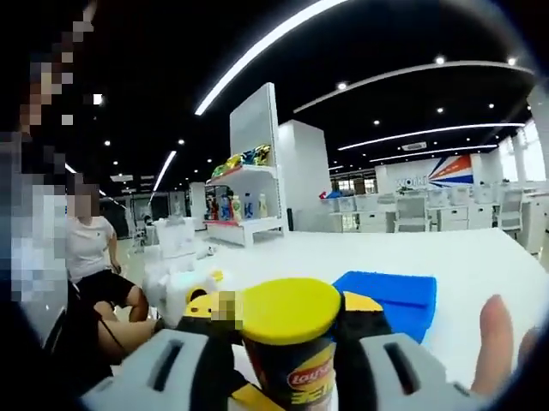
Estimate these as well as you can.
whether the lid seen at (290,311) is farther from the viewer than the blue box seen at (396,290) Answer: no
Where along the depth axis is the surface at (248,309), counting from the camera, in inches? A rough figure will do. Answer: Estimated at 3 in.
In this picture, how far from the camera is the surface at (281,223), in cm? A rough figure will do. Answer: Estimated at 134 cm.
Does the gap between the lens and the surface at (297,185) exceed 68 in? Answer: yes
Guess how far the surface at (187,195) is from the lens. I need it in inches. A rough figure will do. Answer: Depth: 237 in.
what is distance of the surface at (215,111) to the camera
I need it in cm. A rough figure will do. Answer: I'd estimate 288 cm.
